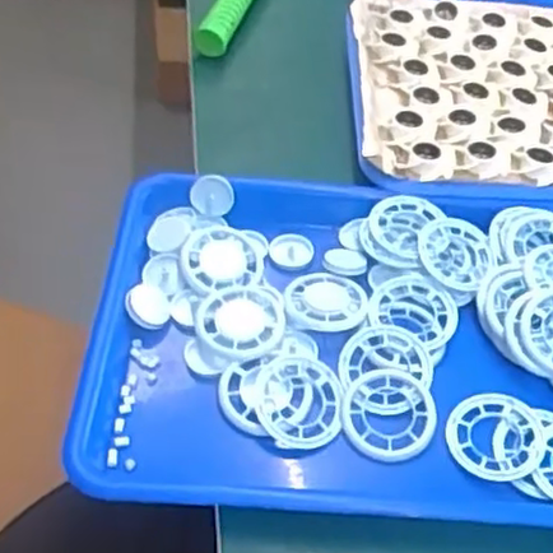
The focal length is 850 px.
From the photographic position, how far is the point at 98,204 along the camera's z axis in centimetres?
198.4

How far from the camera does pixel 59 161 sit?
6.396ft

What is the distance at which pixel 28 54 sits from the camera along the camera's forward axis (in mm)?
1946

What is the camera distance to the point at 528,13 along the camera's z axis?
0.761m

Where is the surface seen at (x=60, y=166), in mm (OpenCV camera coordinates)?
(-495, -254, 1953)

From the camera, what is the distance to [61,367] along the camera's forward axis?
1.044 meters

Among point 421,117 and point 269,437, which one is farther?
point 421,117

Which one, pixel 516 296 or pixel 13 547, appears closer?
pixel 516 296

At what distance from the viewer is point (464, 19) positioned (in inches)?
29.76

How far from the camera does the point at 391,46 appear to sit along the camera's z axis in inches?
28.50

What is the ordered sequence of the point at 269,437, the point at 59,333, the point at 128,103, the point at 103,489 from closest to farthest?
the point at 103,489 < the point at 269,437 < the point at 59,333 < the point at 128,103

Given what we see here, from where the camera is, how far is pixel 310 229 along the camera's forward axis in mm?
628

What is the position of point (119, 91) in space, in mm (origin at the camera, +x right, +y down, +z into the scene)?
(-345, -408, 1854)

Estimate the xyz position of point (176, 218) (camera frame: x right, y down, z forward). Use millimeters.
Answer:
(-72, -42, 613)

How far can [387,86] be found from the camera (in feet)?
2.342

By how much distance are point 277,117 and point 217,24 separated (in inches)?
4.31

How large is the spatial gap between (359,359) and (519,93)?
0.297 m

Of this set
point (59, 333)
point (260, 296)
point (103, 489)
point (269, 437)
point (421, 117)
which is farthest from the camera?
point (59, 333)

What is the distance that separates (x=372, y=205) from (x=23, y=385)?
59.1 centimetres

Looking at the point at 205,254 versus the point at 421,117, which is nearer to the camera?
the point at 205,254

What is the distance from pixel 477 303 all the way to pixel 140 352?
0.739 ft

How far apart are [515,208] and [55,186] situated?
1.527 metres

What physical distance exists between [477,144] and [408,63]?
113 mm
